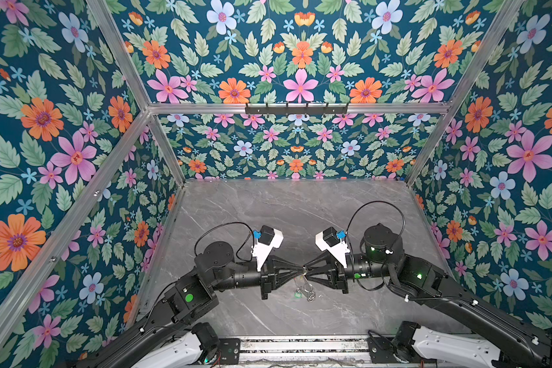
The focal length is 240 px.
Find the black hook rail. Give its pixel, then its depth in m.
(286, 109), 0.936 m
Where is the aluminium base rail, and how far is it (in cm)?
(333, 361), 73.9 cm
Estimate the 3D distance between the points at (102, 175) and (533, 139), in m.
1.223
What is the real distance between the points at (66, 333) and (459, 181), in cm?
135.7
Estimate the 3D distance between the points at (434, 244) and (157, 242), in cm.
122.0
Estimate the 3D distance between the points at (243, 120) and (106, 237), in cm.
65.4
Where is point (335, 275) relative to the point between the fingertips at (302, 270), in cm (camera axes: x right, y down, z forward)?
7.2, 0.4, -2.3
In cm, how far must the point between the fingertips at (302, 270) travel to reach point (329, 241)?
10.1
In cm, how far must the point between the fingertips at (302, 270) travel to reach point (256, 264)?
11.1
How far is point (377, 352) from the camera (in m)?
0.748
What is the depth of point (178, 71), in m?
0.851
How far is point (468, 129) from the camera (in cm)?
88.9
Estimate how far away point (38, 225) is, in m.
0.557
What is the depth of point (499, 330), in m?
0.418
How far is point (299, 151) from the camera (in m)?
1.140
